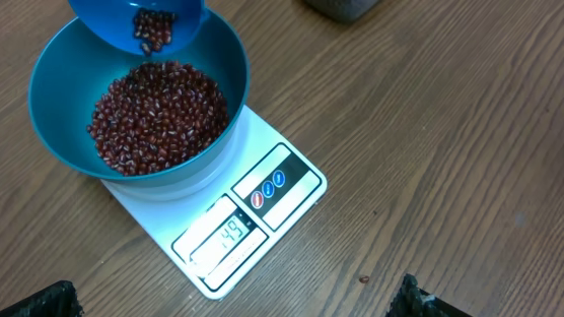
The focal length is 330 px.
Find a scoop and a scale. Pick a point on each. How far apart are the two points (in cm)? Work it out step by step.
Scoop: at (108, 15), depth: about 27.1 cm
Scale: at (215, 217), depth: about 29.3 cm
Gap in the image plane: about 19.1 cm
Depth gap = 29.3 - 27.1 = 2.2 cm
Straight-line distance = sqrt(gap in the image plane^2 + depth gap^2) = sqrt(19.1^2 + 2.2^2) = 19.2 cm
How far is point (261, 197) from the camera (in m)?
0.30
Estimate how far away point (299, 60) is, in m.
0.38
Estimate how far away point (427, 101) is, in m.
0.35
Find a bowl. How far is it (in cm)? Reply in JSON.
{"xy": [80, 64], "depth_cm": 28.8}
